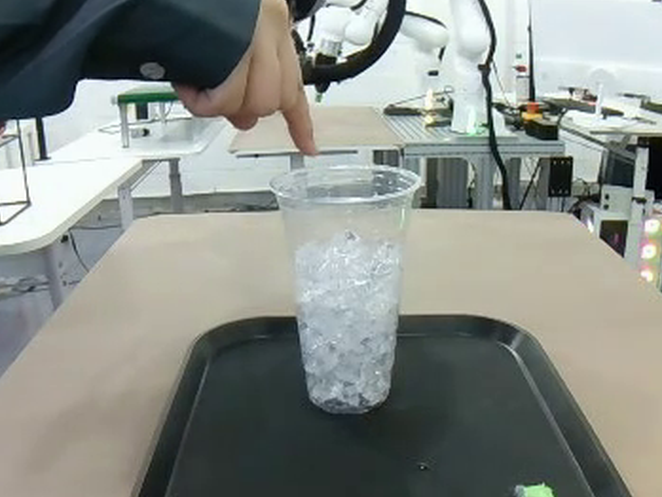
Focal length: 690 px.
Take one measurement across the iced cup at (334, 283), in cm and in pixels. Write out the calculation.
Actual size: about 16.0 cm
Endpoints: (320, 409), (349, 166)
Apparent size = sqrt((349 - 320)^2 + (409 - 166)^2) = 245 px
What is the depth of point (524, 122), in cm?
233.4
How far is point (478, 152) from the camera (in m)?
2.19
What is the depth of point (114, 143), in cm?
249.7
